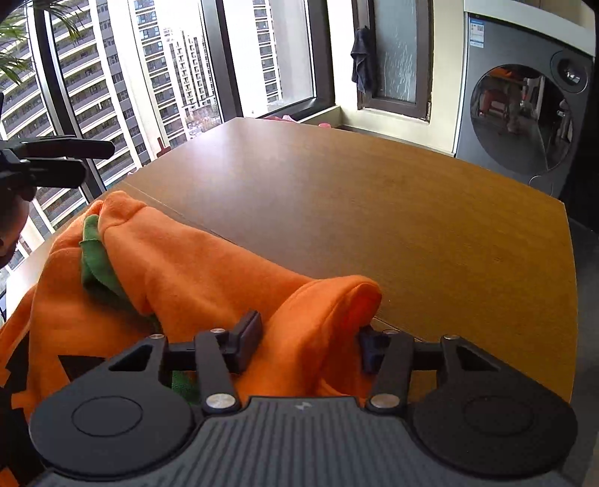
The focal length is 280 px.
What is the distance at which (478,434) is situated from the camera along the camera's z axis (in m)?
0.040

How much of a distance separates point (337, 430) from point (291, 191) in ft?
0.794

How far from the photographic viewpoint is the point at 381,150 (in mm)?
325

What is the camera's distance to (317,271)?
0.632 ft

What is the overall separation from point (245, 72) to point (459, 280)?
1.436 meters

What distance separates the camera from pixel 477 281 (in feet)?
0.557

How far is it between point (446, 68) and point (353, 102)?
0.649 m

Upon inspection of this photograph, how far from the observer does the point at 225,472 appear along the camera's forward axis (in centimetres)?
3.9

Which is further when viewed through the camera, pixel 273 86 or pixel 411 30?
pixel 273 86

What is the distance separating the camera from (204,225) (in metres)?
0.242

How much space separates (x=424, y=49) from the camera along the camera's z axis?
41.17 inches

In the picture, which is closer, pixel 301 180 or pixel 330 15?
pixel 301 180

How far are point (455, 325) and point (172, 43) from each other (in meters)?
1.276

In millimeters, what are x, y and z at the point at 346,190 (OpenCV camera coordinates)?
(41, -62, 262)

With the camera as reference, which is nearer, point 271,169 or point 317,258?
point 317,258

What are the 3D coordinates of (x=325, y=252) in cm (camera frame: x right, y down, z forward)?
(1.6, -0.2, 20.5)

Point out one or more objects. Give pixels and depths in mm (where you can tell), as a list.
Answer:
- wooden table (374, 210): 237 mm
- orange garment (209, 270)

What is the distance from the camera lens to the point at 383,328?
0.155m
